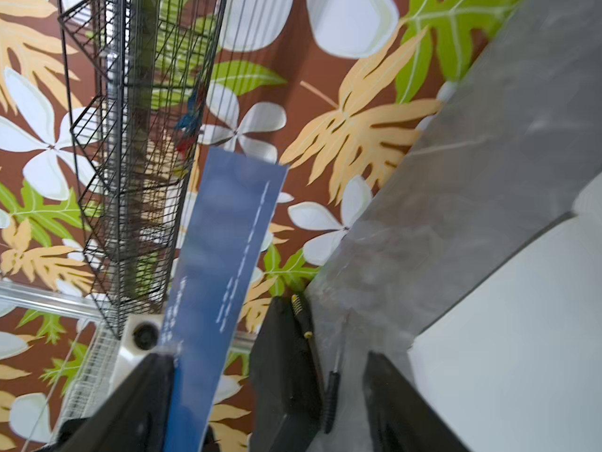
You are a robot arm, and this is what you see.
Tool tip moves 5 in along its heading. Still short of the screwdriver near column 340, row 354 afterwards? Yes or no?
yes
If the gripper were to line up with the screwdriver near column 340, row 354, would it shift left or right? Reply in plain English.
From what I can see, right.
